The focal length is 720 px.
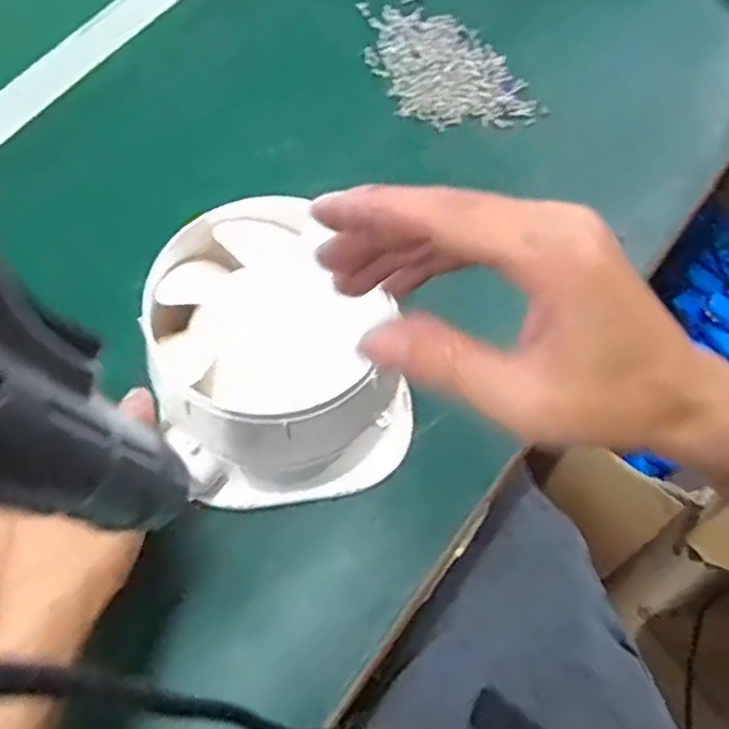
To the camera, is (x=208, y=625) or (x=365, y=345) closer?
(x=365, y=345)

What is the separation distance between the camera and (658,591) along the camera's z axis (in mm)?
1040

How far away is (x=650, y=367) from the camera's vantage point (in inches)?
8.68

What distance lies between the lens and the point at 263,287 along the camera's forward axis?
350mm

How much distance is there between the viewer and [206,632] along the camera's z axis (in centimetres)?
37.2

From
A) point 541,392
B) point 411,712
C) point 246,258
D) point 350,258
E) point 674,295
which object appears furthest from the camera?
point 674,295

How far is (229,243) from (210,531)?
154 mm

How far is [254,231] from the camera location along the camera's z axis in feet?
1.151

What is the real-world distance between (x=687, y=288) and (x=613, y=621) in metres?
0.610

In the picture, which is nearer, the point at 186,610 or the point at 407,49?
the point at 186,610

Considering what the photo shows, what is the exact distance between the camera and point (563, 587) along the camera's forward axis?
0.528m

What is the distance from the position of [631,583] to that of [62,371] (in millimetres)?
1110

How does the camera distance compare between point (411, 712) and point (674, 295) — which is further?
point (674, 295)

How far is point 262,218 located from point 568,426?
0.649 feet

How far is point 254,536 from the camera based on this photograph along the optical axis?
397 mm

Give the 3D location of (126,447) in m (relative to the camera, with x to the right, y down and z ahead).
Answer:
(-0.061, 0.021, 0.183)

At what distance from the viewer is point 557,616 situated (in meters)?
0.519

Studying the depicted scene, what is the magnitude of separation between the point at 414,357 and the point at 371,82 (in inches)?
13.64

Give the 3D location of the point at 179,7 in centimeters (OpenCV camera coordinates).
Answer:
(-13.5, -26.1, 52.5)

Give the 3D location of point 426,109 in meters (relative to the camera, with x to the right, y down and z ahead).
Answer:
(0.043, -0.177, 0.498)

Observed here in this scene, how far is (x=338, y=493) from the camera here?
38.4 centimetres

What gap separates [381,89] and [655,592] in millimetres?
857

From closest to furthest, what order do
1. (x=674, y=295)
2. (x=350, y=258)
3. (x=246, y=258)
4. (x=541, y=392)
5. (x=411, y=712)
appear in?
(x=541, y=392) < (x=350, y=258) < (x=246, y=258) < (x=411, y=712) < (x=674, y=295)
